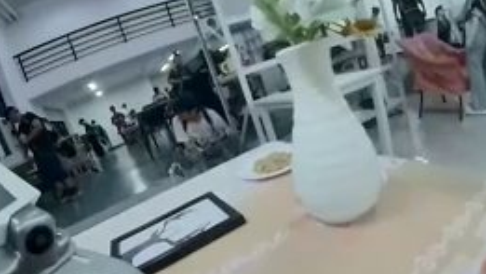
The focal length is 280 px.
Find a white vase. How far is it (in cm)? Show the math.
Location: (336, 161)
Endpoints: (292, 138), (362, 127)
Size in the image = √((362 - 292)² + (138 - 127)²) = 71 px
True size ≈ 7.6 cm
Distance from the camera = focal length · true size / size in the image = 280 · 7.6 / 71 = 30.0 cm
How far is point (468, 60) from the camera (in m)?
2.28
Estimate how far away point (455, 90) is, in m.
2.40
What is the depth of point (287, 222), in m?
0.36
